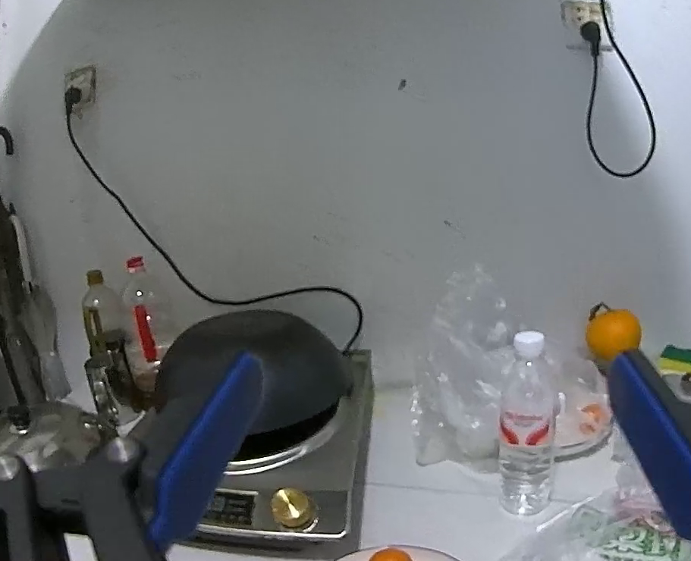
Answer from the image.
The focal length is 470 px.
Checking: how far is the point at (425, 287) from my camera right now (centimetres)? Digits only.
80.1
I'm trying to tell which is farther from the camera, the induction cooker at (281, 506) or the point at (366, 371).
point at (366, 371)
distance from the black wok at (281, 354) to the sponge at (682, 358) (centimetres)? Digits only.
70.3
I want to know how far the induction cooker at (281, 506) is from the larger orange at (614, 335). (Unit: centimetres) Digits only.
56.1
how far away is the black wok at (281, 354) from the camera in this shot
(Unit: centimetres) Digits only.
62.8
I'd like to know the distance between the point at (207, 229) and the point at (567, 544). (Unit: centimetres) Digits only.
75.7
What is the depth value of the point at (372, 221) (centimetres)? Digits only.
78.7
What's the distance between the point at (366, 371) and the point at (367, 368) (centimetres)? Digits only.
3.9
